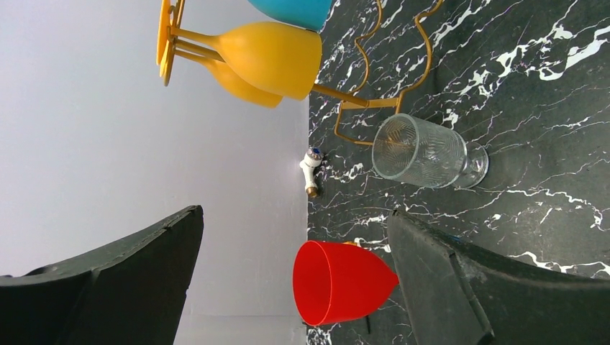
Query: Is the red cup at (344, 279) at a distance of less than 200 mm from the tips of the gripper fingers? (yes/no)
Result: yes
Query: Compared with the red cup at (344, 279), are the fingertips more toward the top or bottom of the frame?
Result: top
